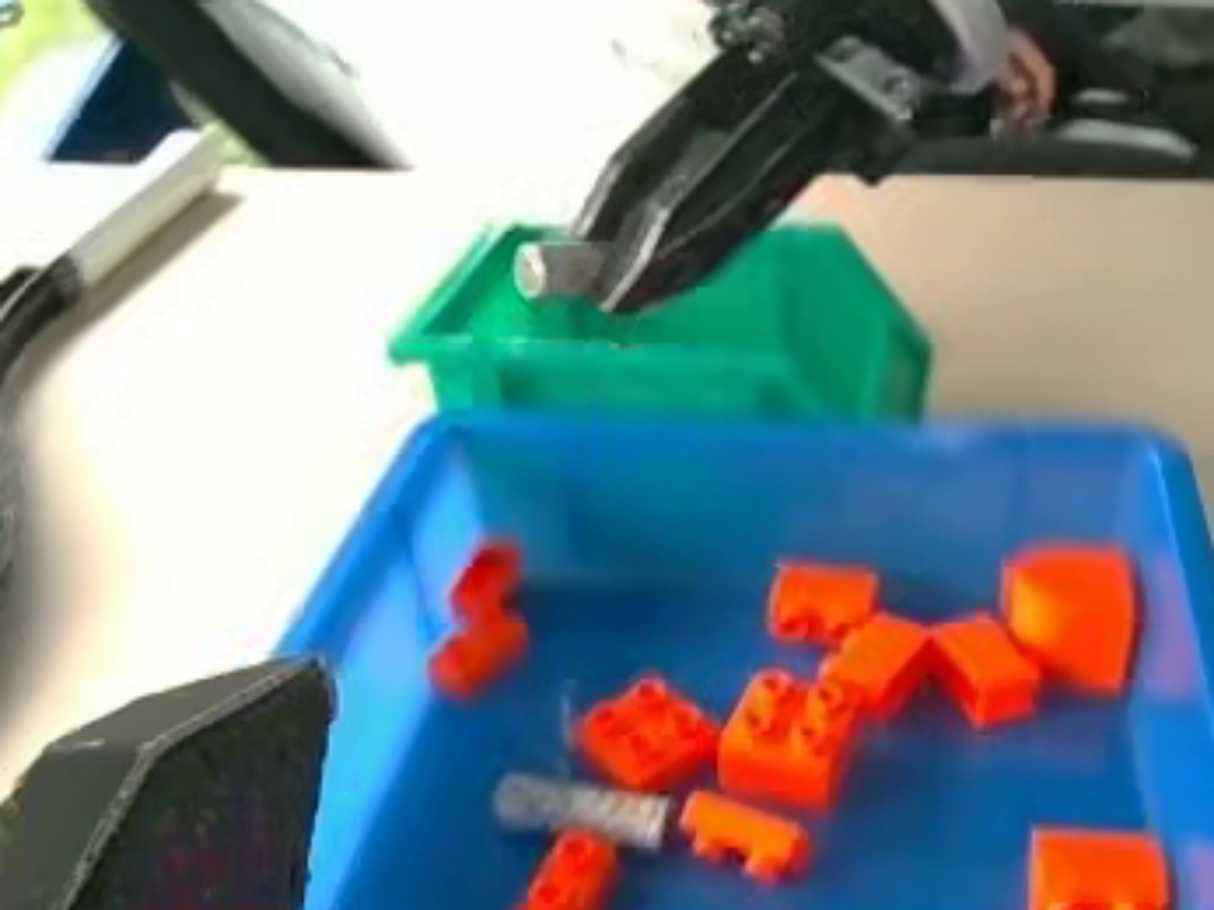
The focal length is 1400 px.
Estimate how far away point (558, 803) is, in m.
0.340
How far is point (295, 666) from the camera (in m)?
0.095
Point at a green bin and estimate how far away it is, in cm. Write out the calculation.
Location: (830, 351)
Edge pixels: (415, 313), (919, 325)
Span in the image = sqrt((919 - 415)^2 + (325 - 313)^2) = 504 px
True span: about 17.1 cm
Depth = focal length * true span / span in the image = 1400 * 17.1 / 504 = 47.5 cm
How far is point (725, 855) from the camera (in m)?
0.330
